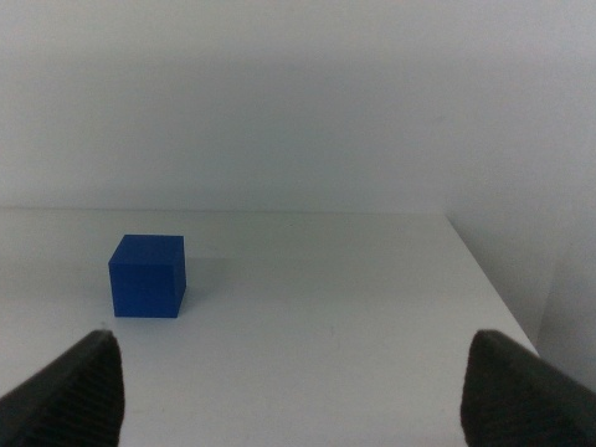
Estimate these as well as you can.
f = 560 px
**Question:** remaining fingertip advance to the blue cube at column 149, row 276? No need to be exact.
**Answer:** 0.30 meters

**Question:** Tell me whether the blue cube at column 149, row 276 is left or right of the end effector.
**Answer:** left

